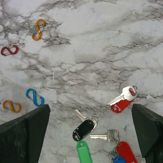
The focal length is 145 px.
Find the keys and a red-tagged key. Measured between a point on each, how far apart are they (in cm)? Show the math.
Keys: at (84, 152), depth ~ 25.9 cm
Red-tagged key: at (123, 103), depth ~ 25.1 cm
Offset across the image ~ 11.1 cm
Depth offset = 25.9 - 25.1 = 0.8 cm
Total distance = sqrt(offset across the image**2 + depth offset**2) = sqrt(11.1**2 + 0.8**2) = 11.1 cm
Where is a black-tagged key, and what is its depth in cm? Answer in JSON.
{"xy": [83, 129], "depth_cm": 26.3}
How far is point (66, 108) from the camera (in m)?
0.285
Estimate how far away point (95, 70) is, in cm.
27.8
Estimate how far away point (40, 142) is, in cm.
12.4
